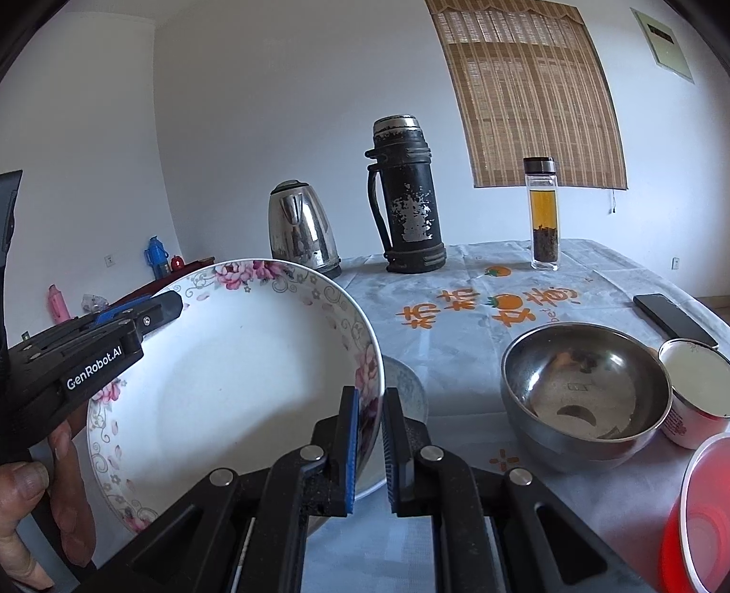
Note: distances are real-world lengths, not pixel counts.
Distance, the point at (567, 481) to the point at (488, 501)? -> About 13.5cm.
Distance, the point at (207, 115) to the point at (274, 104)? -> About 68.0cm.
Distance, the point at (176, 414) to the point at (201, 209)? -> About 255.8cm.
